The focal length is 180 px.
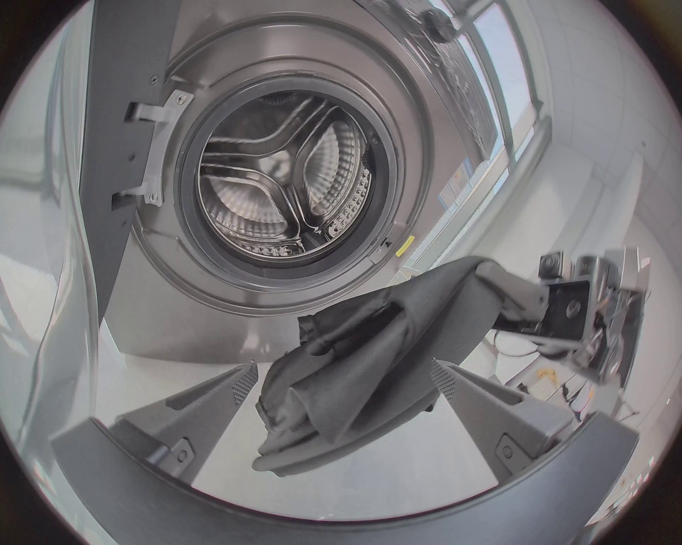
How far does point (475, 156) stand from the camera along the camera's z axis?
288 millimetres

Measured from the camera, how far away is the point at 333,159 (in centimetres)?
48.7

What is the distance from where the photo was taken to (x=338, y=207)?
568 mm

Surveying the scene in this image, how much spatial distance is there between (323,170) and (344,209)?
136 millimetres

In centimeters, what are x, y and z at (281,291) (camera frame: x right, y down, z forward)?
(-10.8, 3.6, 32.7)

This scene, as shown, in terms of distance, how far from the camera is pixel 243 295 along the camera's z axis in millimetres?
299

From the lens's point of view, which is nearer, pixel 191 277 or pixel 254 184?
pixel 191 277

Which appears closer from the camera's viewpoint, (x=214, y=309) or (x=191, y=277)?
(x=191, y=277)

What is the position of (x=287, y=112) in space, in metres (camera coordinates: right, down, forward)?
(-0.129, -0.390, 0.351)

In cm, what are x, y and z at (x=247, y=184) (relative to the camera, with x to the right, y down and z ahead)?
(-24.7, -23.3, 42.7)

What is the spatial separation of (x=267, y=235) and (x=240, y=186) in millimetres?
169

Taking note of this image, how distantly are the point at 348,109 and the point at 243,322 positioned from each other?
396mm

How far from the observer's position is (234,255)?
0.958 feet

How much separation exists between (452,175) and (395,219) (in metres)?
0.150

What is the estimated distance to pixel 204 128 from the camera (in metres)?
0.132

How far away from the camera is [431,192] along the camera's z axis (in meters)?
0.316

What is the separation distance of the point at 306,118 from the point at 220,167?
24.7cm

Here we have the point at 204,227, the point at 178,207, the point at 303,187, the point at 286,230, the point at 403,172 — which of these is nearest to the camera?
the point at 178,207

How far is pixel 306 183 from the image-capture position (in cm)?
48.9

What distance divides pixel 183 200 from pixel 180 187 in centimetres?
1.7

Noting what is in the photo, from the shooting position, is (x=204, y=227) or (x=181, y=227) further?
(x=204, y=227)

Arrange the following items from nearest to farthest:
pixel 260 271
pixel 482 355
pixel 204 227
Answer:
pixel 204 227, pixel 260 271, pixel 482 355

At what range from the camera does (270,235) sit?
554 mm
